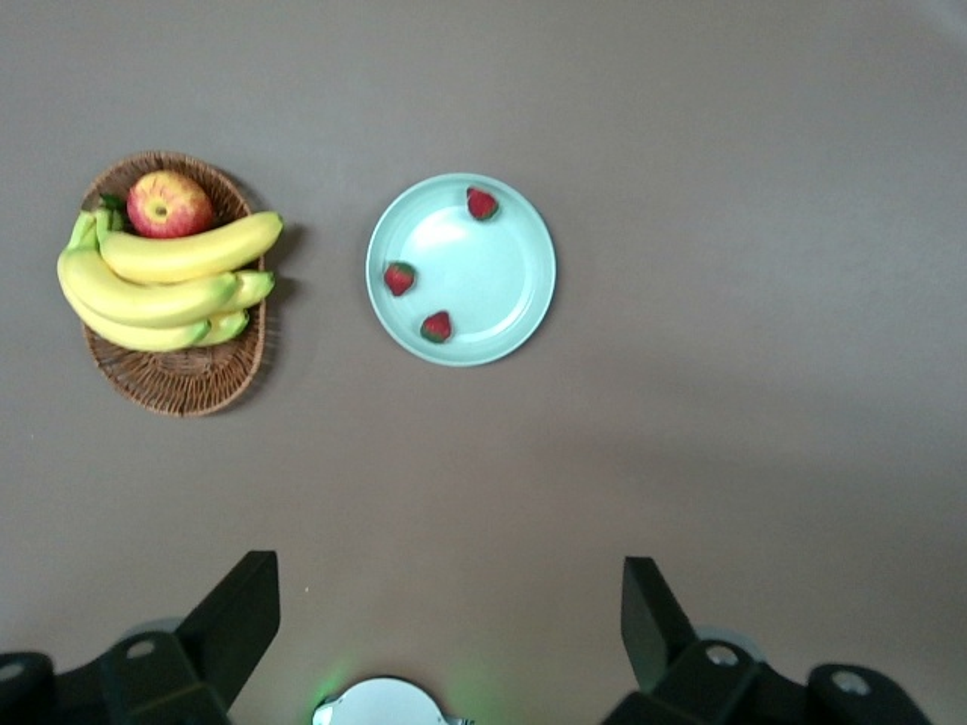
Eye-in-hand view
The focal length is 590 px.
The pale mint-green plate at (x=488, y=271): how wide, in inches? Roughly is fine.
8
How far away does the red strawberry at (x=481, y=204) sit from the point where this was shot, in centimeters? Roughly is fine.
60
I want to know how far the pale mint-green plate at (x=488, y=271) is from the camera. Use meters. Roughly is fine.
0.63
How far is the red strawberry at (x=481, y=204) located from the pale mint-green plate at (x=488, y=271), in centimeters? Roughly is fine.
7
